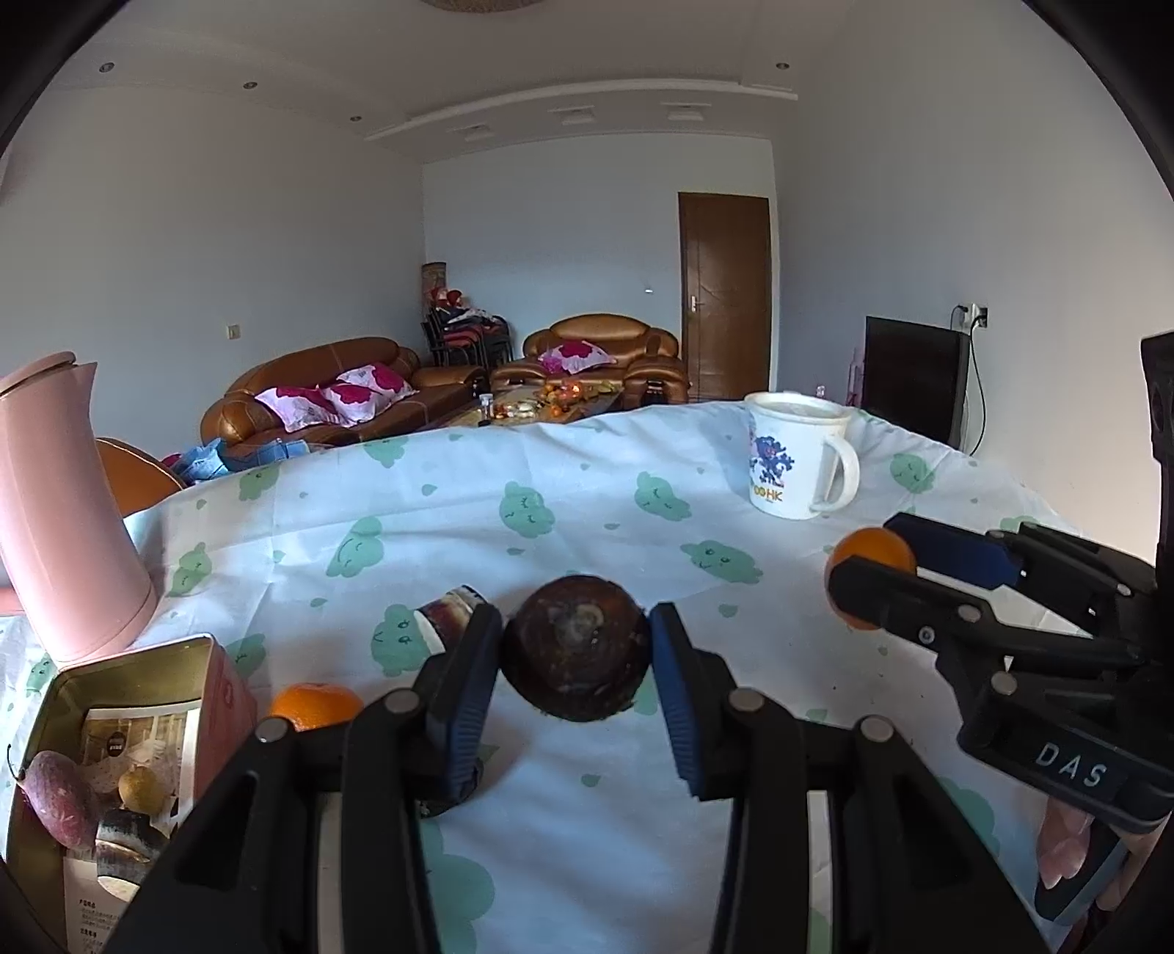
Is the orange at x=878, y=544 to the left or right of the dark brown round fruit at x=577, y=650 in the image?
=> Right.
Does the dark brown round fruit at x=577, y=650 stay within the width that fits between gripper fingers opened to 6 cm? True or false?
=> True.
